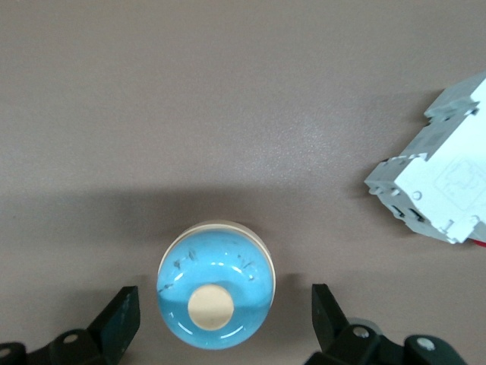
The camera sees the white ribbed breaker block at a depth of 13.3 centimetres.
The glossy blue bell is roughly 5.6 centimetres across.
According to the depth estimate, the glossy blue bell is 12.6 centimetres from the camera.
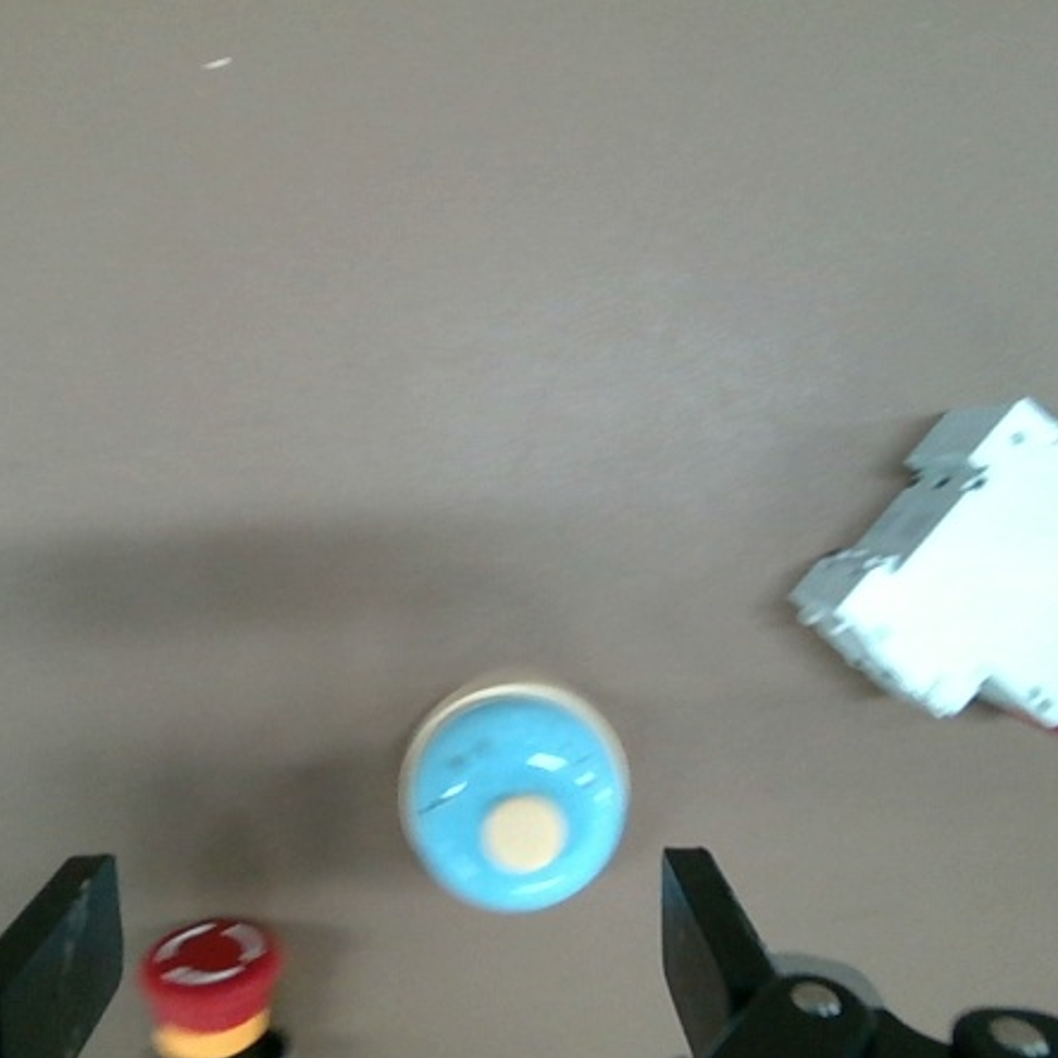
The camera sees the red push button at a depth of 25.3 centimetres.
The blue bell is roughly 6.2 centimetres across.
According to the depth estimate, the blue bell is 23.5 centimetres from the camera.
